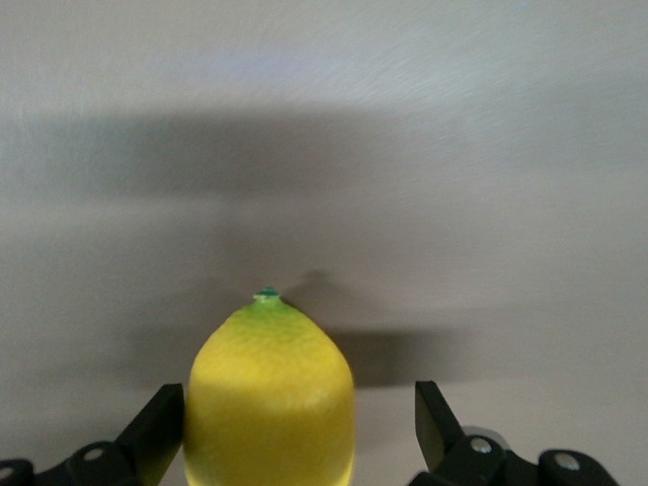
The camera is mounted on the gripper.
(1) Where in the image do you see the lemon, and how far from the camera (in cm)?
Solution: <270, 389>, 11.6 centimeters
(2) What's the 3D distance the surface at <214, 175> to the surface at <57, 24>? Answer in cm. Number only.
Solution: 6.8
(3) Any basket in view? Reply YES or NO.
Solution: NO.
